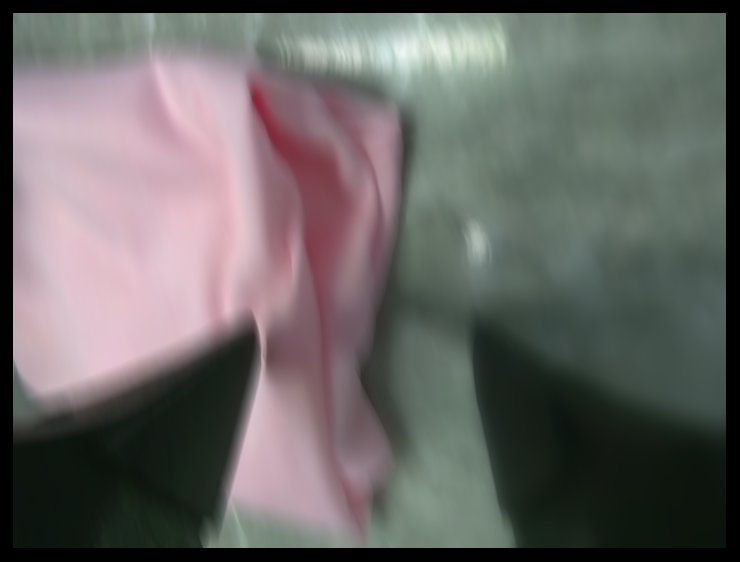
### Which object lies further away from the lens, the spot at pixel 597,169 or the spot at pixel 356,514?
spot at pixel 356,514

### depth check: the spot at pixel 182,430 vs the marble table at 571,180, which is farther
marble table at 571,180

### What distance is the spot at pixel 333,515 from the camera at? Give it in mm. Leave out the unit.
171

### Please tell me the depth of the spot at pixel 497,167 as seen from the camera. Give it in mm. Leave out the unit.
127

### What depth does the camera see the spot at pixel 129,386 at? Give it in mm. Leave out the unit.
88

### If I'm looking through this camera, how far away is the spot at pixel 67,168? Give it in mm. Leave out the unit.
174

